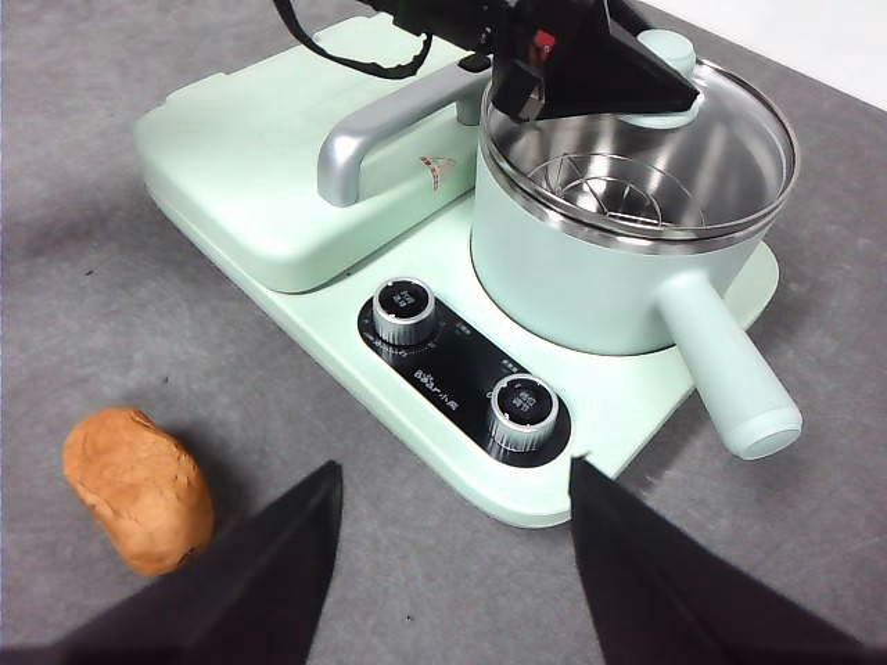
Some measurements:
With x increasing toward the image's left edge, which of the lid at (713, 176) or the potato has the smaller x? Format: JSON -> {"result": "the lid"}
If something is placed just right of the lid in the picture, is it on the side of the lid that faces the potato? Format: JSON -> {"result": "no"}
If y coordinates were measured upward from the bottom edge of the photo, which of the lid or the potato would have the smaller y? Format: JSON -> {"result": "the potato"}
